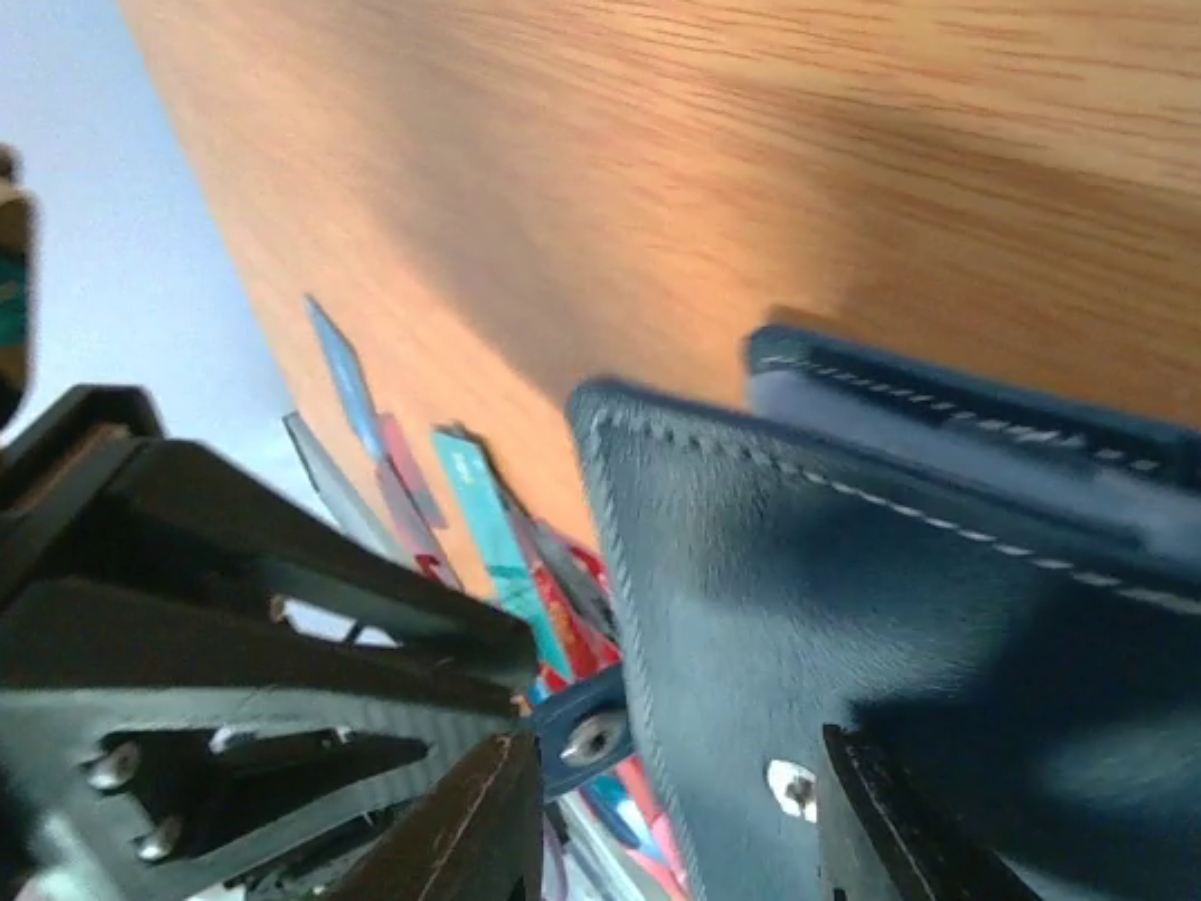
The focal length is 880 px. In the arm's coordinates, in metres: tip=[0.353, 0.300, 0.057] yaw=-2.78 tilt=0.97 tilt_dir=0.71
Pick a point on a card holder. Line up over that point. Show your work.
Card holder: pixel (1119, 649)
Going straight down, the gripper lands at: (799, 697)
Offset right in the picture: about 0.026 m
Offset up in the picture: about 0.032 m
Picture right, in the arm's axes = (cos(yaw), sin(yaw)) = (cos(-2.78), sin(-2.78)) = (-0.935, -0.354)
Picture up, in the arm's axes = (-sin(yaw), cos(yaw)) = (0.354, -0.935)
Move = offset right * picture right + offset up * picture up = 0.026 * (-0.935, -0.354) + 0.032 * (0.354, -0.935) = (-0.013, -0.039) m
New position = tip + move = (0.353, 0.300) + (-0.013, -0.039) = (0.340, 0.261) m
Length of the move = sqrt((-0.013)^2 + (-0.039)^2) = 0.041 m
Lined up before the move (within 0.02 m)? 0.041 >= 0.02, so no
